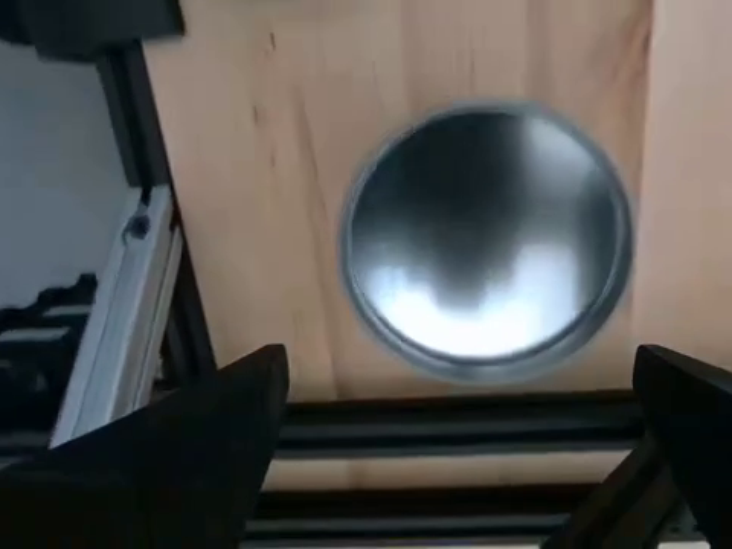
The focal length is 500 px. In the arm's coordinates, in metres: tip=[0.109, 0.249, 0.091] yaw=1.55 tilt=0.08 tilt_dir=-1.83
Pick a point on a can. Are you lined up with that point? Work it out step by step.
Can: at (488, 241)
Spot straight below the gripper: (466, 243)
Offset right in the picture ≈ 0.010 m
Offset up in the picture ≈ 0.000 m
Picture right, in the arm's axes = (cos(yaw), sin(yaw)) = (cos(1.55), sin(1.55)) = (0.021, 1.000)
Picture up, in the arm's axes = (-sin(yaw), cos(yaw)) = (-1.000, 0.021)
Move = offset right * picture right + offset up * picture up = 0.010 * (0.021, 1.000) + 0.000 * (-1.000, 0.021) = (0.000, 0.010) m
New position = tip + move = (0.109, 0.249) + (0.000, 0.010) = (0.109, 0.259) m
Distance to move = sqrt(0.000^2 + 0.010^2) = 0.010 m
Lined up (within 0.02 m)? 0.010 < 0.02, so yes
